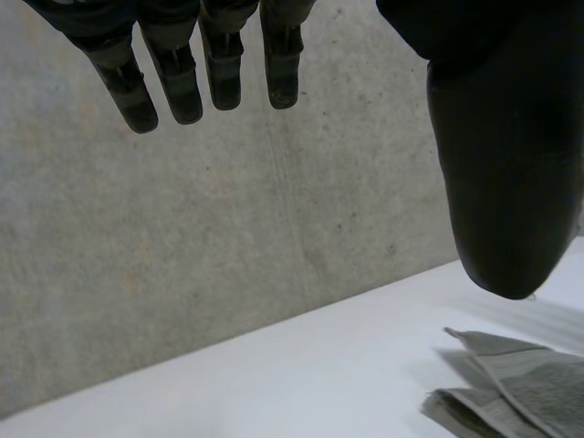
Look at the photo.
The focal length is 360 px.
lens-to-point at column 153, row 180 distance (mm) = 615
more distant: the point at column 172, row 120 or the point at column 395, row 205 = point at column 395, row 205
camera depth of the point at column 145, row 168 (mm) = 609
the point at column 380, row 258 camera distance (mm) = 782
